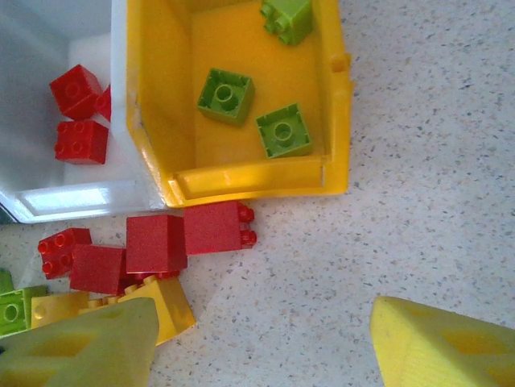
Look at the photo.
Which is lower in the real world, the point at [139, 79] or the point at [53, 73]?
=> the point at [53, 73]
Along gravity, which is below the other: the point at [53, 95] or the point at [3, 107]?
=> the point at [53, 95]
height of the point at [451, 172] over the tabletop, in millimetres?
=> about 0mm
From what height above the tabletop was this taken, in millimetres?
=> about 228mm
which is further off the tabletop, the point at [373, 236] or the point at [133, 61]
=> the point at [133, 61]
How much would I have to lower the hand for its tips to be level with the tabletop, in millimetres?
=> about 133mm
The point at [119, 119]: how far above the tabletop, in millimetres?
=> about 78mm
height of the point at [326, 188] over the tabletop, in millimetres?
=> about 33mm
